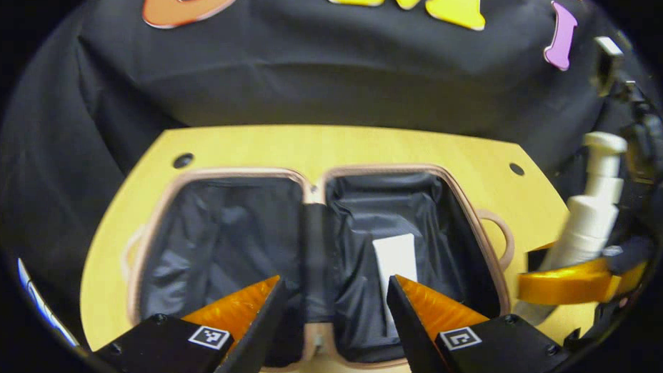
Can you tell how far pixel [273, 116] is from the camera? [cm]
Answer: 48.8 centimetres
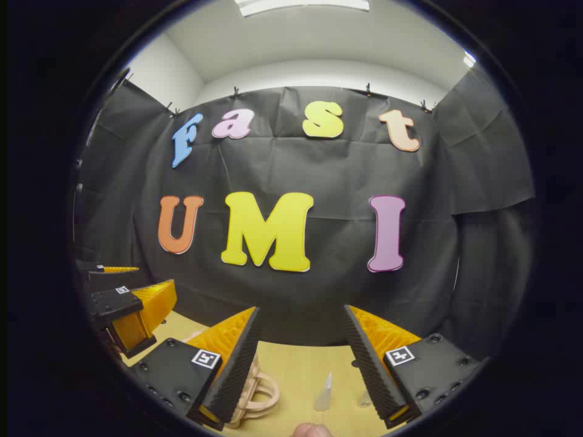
Can you tell how far pixel [257, 250] is from the camera? [cm]
Answer: 74.3 centimetres
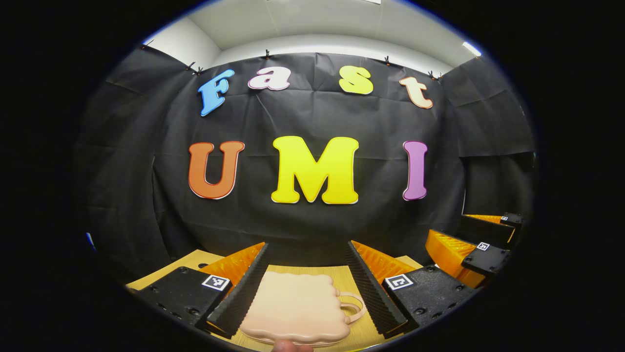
Can you tell how far pixel [410, 201] is from the camera? [cm]
Answer: 58.3 centimetres
